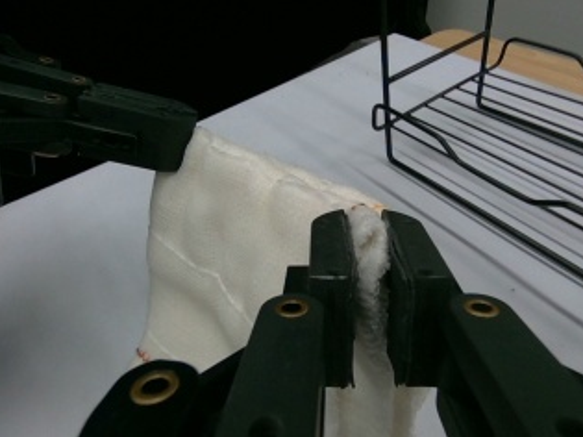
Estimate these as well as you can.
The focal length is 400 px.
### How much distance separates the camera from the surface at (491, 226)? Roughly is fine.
About 24 cm from the camera.

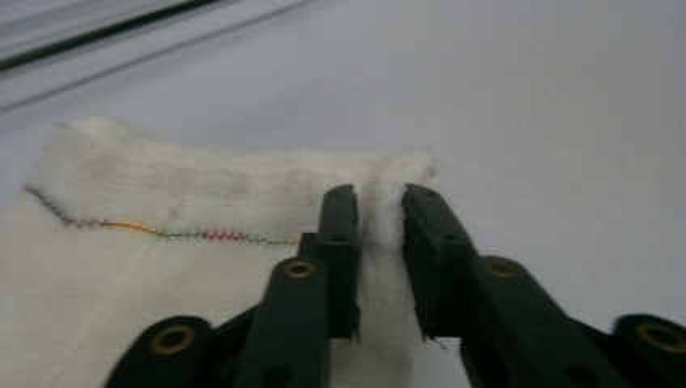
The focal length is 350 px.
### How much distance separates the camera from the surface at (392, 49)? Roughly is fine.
About 19 cm from the camera.

